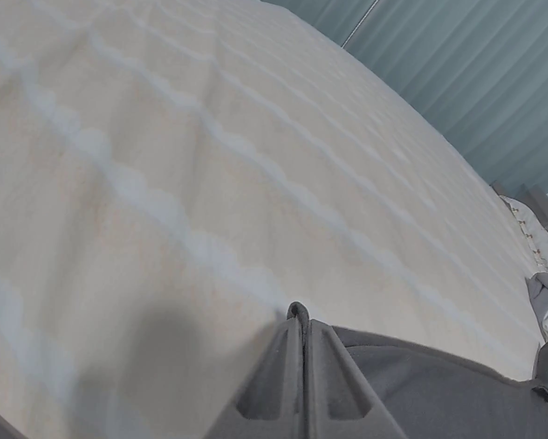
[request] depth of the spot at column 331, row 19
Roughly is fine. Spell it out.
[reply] one hundred four centimetres
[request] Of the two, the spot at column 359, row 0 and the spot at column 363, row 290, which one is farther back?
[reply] the spot at column 359, row 0
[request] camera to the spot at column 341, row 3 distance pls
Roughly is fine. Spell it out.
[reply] ninety-seven centimetres
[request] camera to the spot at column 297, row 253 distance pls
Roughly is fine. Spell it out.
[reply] fourteen centimetres
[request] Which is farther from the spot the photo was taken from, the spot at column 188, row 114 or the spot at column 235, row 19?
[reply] the spot at column 235, row 19
